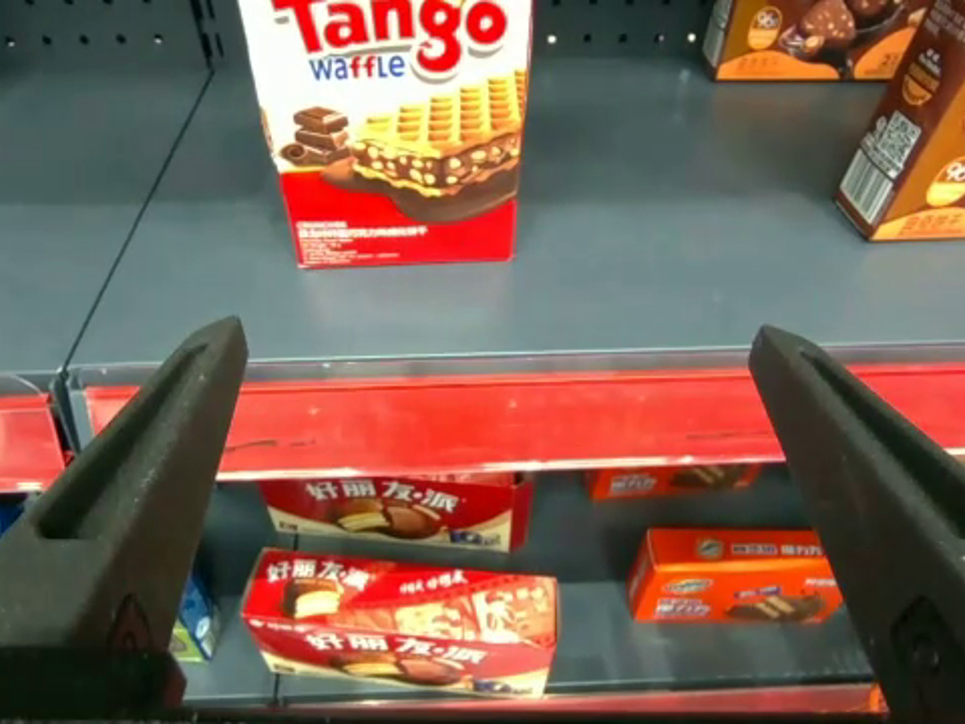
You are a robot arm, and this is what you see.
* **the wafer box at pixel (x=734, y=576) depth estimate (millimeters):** 524
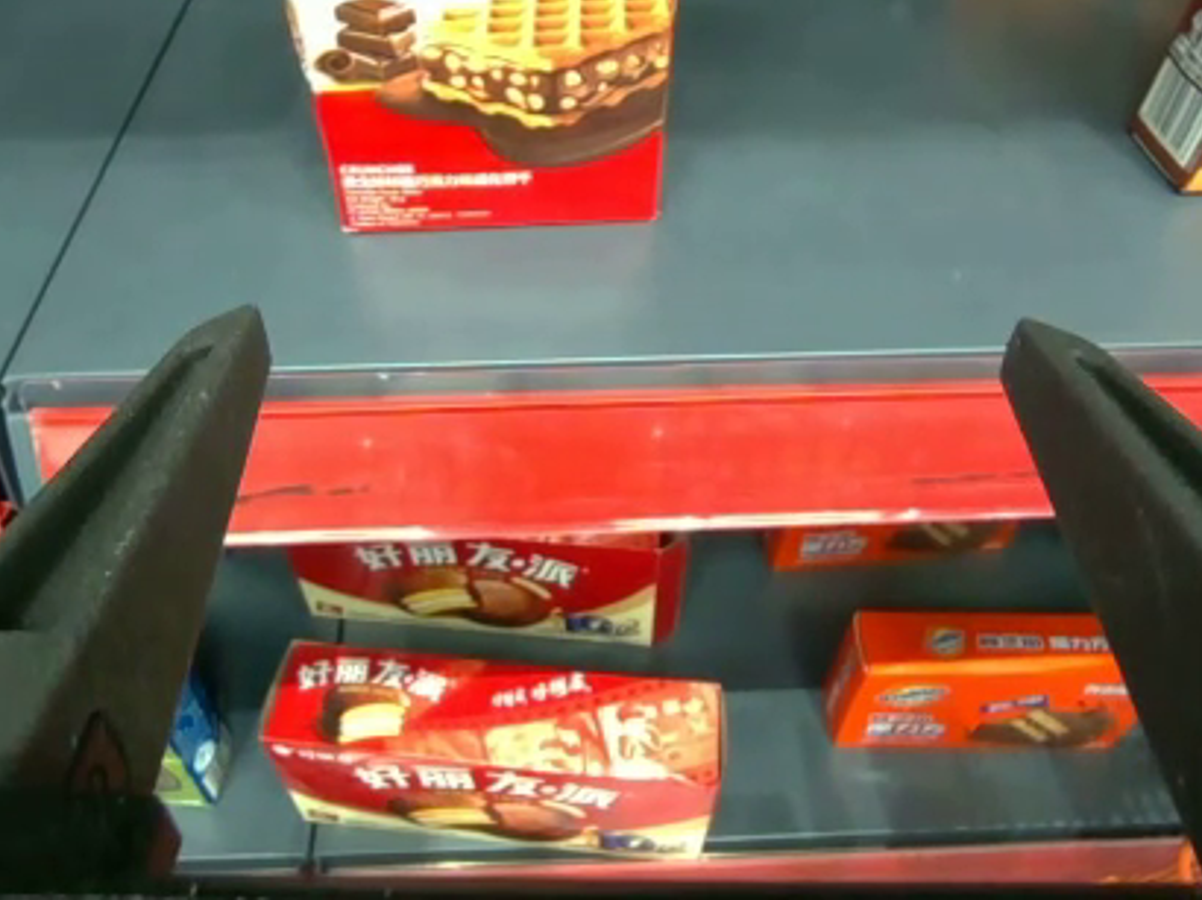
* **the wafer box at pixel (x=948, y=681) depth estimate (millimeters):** 524
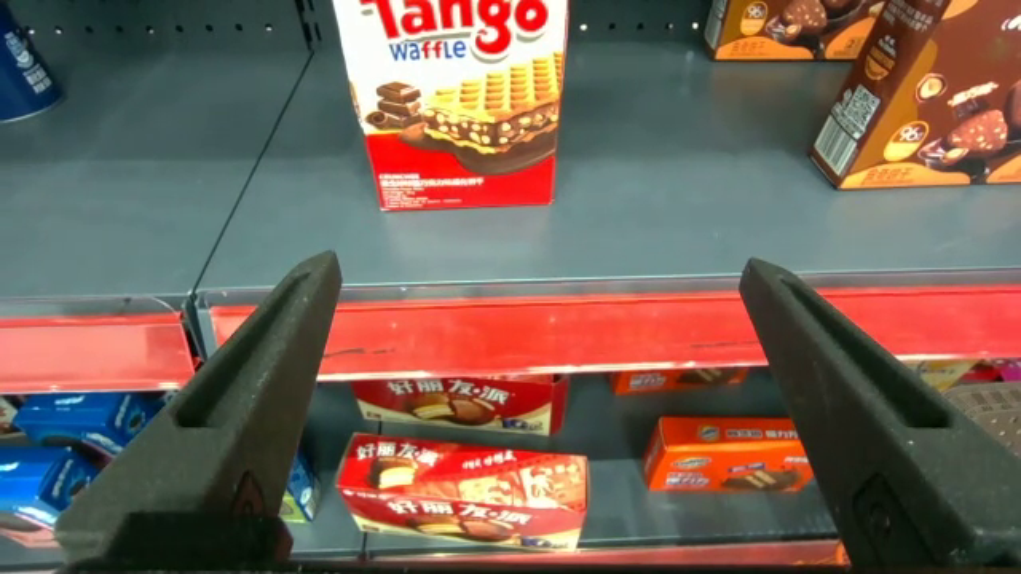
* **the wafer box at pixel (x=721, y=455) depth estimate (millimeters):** 524
